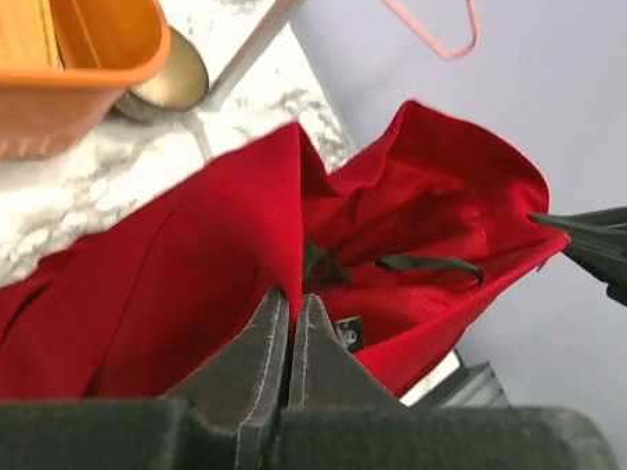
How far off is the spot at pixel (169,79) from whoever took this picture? Around 64.5 centimetres.
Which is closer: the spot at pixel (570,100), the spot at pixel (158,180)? The spot at pixel (158,180).
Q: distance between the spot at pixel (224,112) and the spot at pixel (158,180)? Around 16.3 centimetres.
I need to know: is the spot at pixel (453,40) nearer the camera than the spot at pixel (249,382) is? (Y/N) N.
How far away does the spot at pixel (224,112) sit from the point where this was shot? Around 72.4 centimetres.
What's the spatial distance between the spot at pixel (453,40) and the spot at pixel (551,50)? Around 14.5 centimetres.
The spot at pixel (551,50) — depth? Around 71.1 centimetres.
